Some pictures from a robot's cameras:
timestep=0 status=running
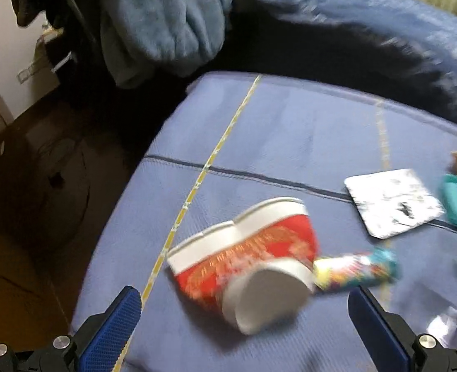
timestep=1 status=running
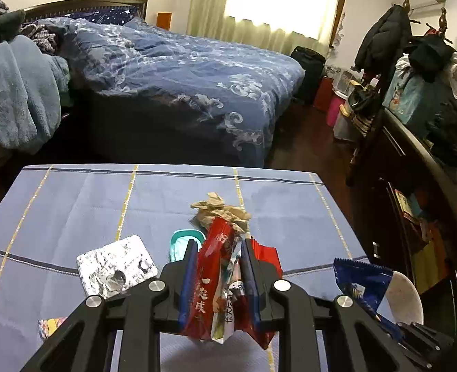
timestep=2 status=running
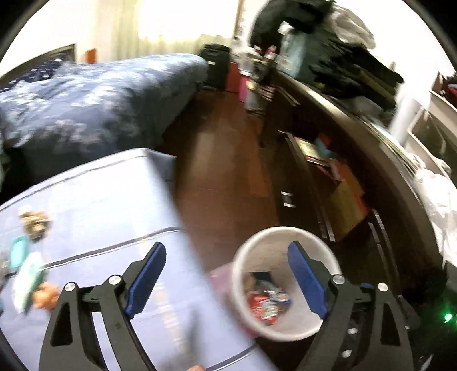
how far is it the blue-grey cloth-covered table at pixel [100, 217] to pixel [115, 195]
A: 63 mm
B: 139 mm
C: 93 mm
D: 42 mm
D
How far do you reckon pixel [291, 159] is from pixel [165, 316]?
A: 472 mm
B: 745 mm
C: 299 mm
B
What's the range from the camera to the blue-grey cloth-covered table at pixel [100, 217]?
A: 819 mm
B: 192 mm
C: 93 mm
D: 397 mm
B
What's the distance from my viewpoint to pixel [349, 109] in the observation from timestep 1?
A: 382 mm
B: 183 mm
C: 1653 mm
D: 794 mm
C
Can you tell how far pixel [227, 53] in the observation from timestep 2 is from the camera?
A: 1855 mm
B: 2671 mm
A
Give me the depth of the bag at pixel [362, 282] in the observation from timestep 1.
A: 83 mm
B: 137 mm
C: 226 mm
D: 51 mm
B
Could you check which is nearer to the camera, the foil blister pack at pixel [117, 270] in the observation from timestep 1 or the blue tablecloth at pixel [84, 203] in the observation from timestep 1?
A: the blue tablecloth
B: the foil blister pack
B
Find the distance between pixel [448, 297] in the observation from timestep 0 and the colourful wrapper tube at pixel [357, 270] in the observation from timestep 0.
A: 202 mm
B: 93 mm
B
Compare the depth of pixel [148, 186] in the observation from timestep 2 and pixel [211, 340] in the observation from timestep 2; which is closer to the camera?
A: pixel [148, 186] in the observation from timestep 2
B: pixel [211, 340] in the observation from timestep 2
B
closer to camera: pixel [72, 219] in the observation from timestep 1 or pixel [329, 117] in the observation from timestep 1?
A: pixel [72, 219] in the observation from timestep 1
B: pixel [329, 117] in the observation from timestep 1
A
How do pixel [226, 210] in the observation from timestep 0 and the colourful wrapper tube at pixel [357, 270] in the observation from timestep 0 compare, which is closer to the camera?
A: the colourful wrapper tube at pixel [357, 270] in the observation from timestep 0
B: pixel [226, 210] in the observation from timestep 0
A
